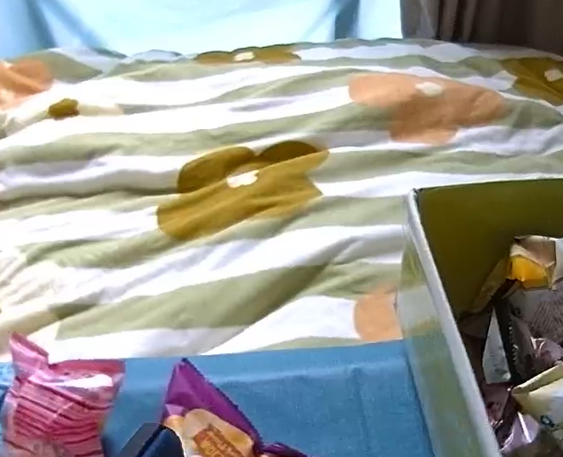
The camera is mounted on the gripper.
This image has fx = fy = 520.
For this image, determine the depth of the flowered quilt near (167, 171). (Unit: cm) Return JSON.
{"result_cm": 84.1}

Which of the spot at pixel (133, 28) and the spot at pixel (361, 170) is at the front, depth-wise? Return JSON.
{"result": "spot at pixel (361, 170)"}

Any idea how far the pink packet near (56, 424) is from the flowered quilt near (167, 171)? (Unit: cm) Return JSON.
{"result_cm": 58.6}

What's the depth to the pink packet near (56, 424)? (Unit: cm) Return JSON.
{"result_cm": 29.6}

What distance is the spot at pixel (93, 203) from the camera at? (Unit: cm) Return JSON.
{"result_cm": 82.6}

How far is the spot at pixel (11, 121) from the spot at pixel (133, 28)? (Unit: cm) Return JSON.
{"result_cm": 50.6}

How far is it from the spot at pixel (246, 185) over to the spot at pixel (361, 170)? (Unit: cm) Return JSON.
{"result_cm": 18.0}

Straight-line distance, the spot at pixel (93, 203) to the spot at pixel (549, 189)? (Unit: cm) Return JSON.
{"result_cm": 70.1}

